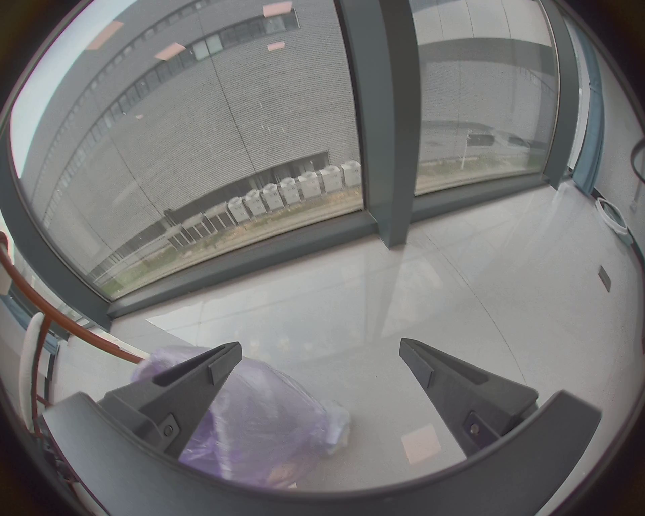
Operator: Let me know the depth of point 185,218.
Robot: Approx. 17.8 in.
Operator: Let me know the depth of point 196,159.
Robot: Approx. 13.9 in.
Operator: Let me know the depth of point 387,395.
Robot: Approx. 10.8 in.
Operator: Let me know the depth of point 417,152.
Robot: Approx. 11.9 in.
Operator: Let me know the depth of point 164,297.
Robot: Approx. 21.2 in.
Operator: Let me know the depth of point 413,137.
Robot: Approx. 11.0 in.
